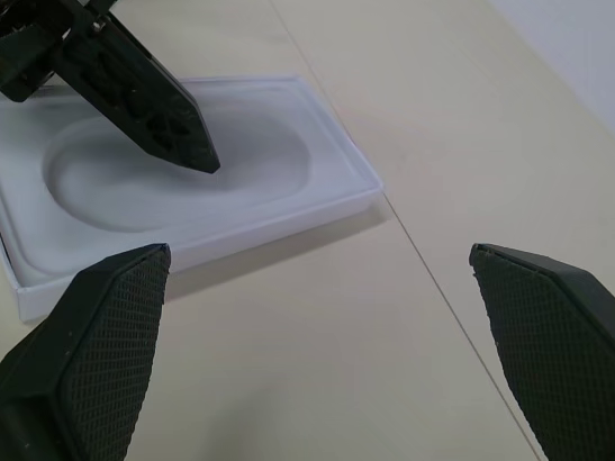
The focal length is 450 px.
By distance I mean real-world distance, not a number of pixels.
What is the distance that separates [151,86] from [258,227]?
7.3 cm

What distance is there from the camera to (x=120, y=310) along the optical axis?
0.07 m

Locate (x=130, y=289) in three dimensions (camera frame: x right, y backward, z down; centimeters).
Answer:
(-3.1, -7.6, 1.0)

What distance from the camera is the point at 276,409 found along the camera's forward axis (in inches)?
6.19

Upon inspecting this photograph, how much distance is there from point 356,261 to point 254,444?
0.329 feet

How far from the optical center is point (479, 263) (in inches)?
3.93

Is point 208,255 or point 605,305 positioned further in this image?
point 208,255

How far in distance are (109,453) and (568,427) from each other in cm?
7.1

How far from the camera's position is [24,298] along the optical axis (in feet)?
0.46

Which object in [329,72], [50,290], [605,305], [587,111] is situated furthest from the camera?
[587,111]

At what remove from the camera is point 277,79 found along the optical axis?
280mm

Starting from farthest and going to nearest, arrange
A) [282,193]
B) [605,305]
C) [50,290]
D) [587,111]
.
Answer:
[587,111]
[282,193]
[50,290]
[605,305]

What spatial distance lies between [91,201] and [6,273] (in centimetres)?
4.2

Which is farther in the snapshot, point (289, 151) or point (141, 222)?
point (289, 151)

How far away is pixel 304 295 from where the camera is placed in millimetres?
193

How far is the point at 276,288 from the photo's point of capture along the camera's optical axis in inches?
7.46

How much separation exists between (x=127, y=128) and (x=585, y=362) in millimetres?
173

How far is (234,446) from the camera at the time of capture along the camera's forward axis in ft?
0.46

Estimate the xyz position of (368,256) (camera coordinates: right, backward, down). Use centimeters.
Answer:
(3.0, -22.2, 1.3)

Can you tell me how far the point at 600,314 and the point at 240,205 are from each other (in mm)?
158

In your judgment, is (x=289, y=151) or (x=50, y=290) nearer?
(x=50, y=290)

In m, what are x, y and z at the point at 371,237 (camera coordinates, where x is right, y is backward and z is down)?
(0.033, -0.231, 0.004)

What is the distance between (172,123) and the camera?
0.601ft
